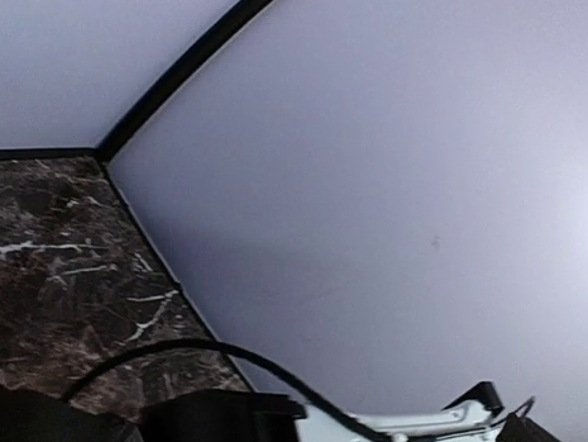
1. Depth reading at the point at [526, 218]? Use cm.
60.9 cm
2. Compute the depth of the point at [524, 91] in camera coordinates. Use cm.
58.6 cm
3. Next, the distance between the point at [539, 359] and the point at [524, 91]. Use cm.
43.7 cm
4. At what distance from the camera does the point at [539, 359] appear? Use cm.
62.3 cm
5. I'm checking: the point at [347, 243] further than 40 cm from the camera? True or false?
true
